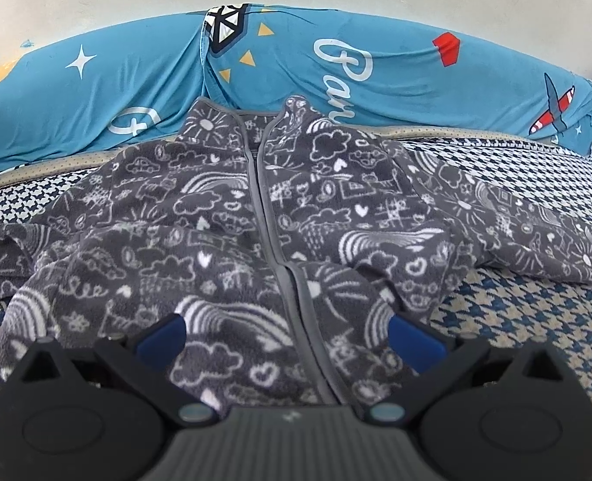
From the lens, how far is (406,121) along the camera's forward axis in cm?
43.5

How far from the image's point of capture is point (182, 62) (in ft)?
1.15

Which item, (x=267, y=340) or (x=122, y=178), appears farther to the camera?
(x=122, y=178)

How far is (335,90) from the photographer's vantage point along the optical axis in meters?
0.40

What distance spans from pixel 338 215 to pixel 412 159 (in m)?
0.13

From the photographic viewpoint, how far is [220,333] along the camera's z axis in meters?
0.15

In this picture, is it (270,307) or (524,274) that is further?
(524,274)

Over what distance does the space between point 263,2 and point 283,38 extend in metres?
0.11

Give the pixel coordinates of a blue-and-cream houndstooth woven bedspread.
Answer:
(546, 332)

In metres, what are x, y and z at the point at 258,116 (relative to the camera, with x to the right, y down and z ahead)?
(-0.047, -0.157, 0.388)

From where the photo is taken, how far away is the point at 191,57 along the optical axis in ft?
1.14

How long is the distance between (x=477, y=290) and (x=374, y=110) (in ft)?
0.94

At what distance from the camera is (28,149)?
346 millimetres

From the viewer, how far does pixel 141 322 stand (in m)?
0.16

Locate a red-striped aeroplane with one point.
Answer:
(555, 112)

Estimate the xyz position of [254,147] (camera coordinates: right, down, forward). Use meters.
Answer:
(-0.047, -0.106, 0.358)

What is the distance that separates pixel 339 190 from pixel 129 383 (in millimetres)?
239

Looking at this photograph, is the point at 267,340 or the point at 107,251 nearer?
the point at 267,340

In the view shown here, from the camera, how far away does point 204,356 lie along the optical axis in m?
0.14
